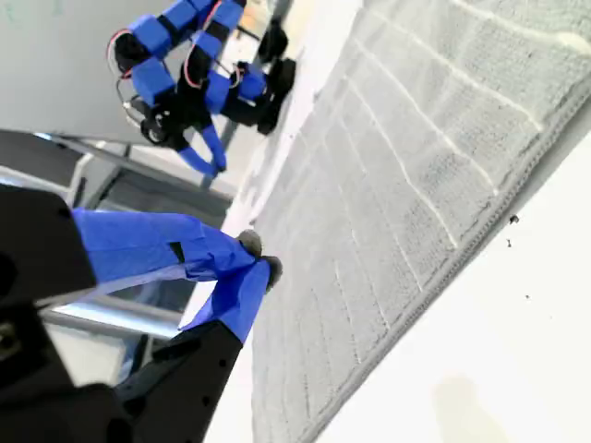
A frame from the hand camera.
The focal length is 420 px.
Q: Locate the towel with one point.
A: x=416, y=185
